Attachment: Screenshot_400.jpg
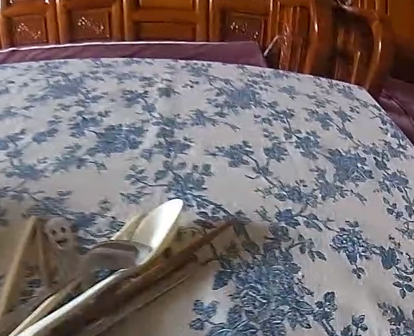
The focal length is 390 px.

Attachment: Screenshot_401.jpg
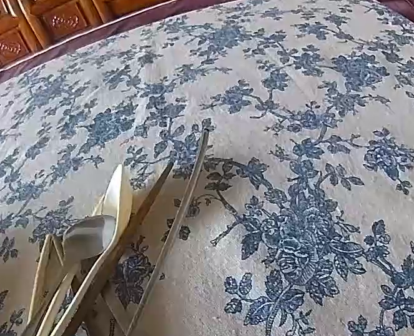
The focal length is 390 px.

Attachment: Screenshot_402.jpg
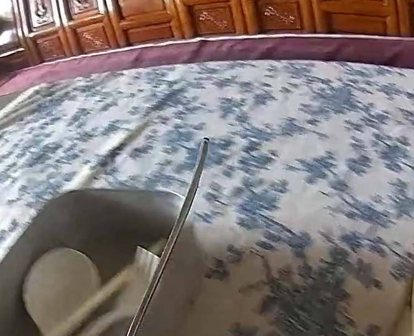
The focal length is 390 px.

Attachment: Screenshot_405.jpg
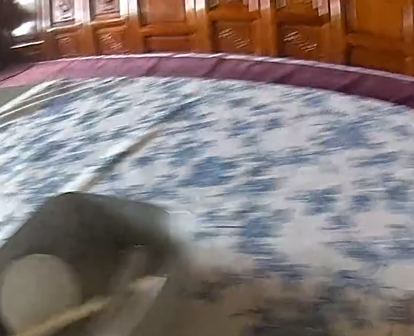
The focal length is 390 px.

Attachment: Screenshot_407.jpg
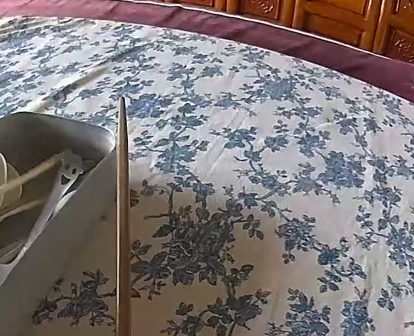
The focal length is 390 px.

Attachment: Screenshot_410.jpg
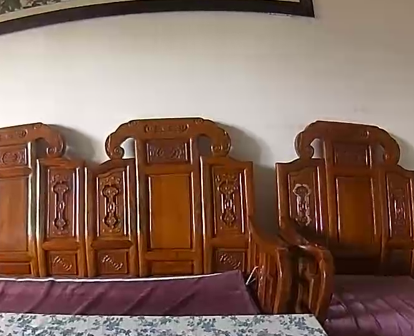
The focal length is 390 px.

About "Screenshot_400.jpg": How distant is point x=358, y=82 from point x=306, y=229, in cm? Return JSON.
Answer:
{"result_cm": 64.1}
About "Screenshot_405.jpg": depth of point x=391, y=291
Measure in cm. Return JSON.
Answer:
{"result_cm": 24.9}
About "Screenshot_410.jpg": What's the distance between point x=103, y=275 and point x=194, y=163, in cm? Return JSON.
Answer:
{"result_cm": 60.2}
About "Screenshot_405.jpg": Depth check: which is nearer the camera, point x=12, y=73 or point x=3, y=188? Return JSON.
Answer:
{"result": "point x=3, y=188"}
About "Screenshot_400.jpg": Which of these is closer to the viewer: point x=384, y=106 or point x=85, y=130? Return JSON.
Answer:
{"result": "point x=85, y=130"}
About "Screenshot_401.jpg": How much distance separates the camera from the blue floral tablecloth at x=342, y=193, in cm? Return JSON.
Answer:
{"result_cm": 21.3}
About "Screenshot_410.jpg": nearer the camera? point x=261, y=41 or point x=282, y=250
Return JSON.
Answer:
{"result": "point x=282, y=250"}
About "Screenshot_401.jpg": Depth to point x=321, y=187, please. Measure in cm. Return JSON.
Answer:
{"result_cm": 22.0}
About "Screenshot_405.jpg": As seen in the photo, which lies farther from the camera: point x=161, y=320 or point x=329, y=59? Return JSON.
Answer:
{"result": "point x=329, y=59"}
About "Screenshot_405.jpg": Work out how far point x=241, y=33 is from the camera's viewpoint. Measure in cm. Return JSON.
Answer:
{"result_cm": 122.8}
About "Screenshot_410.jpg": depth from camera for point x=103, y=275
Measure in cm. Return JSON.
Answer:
{"result_cm": 150.1}
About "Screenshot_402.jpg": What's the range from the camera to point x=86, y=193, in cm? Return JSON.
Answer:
{"result_cm": 28.1}
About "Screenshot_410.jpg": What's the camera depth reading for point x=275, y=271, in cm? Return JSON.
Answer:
{"result_cm": 112.6}
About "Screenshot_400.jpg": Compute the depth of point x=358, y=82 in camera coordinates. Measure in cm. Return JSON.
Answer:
{"result_cm": 80.7}
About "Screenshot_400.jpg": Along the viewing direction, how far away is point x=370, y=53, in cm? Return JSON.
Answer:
{"result_cm": 72.3}
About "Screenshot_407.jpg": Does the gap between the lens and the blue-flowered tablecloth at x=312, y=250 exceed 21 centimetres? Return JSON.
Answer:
{"result": true}
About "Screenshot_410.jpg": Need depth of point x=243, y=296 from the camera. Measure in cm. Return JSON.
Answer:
{"result_cm": 127.7}
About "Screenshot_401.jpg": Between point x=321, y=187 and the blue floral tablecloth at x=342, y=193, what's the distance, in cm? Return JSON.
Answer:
{"result_cm": 1.3}
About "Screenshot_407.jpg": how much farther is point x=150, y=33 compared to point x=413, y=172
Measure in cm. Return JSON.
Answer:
{"result_cm": 22.7}
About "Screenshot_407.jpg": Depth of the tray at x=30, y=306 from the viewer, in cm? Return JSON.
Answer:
{"result_cm": 21.8}
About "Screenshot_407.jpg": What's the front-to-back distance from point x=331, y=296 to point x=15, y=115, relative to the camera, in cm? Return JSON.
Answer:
{"result_cm": 4.6}
